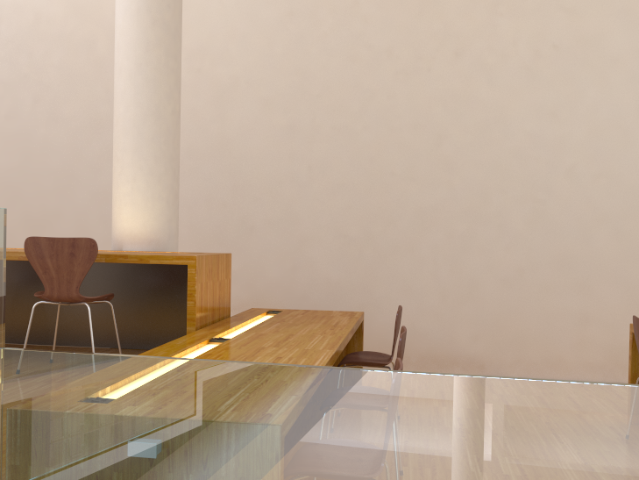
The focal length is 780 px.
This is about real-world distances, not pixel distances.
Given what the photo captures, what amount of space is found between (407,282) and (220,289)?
7.50 ft

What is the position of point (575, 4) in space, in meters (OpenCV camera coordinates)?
(2.01, -1.84, 6.20)

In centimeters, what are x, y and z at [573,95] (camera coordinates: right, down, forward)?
(200, -114, 620)

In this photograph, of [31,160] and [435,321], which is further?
[31,160]

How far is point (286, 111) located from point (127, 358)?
4.71 metres

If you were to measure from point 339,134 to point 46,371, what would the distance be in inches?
183

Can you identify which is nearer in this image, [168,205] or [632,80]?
[168,205]

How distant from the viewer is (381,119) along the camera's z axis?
639 cm

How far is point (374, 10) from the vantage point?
6.39m

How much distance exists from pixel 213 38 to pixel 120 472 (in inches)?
202

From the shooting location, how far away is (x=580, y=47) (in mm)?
6198

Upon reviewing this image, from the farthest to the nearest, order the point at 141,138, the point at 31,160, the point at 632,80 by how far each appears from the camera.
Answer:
the point at 31,160 → the point at 632,80 → the point at 141,138

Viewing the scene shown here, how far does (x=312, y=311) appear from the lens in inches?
199

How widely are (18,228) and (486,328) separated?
410cm

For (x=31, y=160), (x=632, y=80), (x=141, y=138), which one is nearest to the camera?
(x=141, y=138)

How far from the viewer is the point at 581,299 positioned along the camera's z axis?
6191mm

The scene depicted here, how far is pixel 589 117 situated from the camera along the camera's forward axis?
6.19 m

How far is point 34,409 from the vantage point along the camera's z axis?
2.03 metres

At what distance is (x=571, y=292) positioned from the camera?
620 centimetres

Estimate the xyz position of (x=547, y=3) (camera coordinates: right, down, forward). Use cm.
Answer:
(180, -187, 623)

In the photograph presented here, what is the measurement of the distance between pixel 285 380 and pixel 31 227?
17.9 ft

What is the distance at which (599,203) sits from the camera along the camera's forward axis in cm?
618
